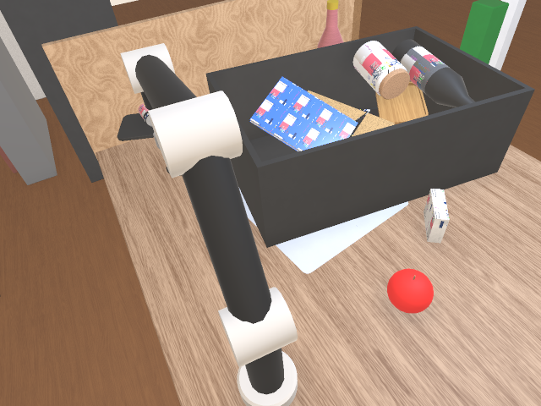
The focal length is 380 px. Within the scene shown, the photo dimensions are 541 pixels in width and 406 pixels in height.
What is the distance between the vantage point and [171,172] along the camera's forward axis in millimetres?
378

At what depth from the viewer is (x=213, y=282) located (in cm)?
75.7

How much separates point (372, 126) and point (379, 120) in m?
0.026

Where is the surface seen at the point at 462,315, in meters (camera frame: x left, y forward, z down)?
(-0.340, 0.672, 0.199)

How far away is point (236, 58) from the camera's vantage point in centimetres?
125.7

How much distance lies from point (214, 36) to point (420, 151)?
74.7 cm

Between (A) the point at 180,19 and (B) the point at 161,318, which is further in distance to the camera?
(A) the point at 180,19

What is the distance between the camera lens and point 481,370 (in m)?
0.605

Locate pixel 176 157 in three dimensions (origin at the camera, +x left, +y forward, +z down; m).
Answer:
(0.091, 0.367, -0.044)

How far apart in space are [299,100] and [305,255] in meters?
0.347

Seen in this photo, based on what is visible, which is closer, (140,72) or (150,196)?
(140,72)

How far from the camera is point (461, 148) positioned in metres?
0.820

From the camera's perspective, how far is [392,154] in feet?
2.479

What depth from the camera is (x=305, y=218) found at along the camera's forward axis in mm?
792

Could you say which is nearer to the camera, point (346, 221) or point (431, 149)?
point (431, 149)

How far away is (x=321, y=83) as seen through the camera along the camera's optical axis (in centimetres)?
105.1

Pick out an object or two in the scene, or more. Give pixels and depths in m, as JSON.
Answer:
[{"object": "box", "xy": [435, 216], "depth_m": 0.747}, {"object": "jar", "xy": [381, 69], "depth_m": 0.917}, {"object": "bottle", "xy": [432, 75], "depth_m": 0.884}, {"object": "book", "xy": [301, 117], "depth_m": 0.842}]

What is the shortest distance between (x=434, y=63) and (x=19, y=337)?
5.621ft
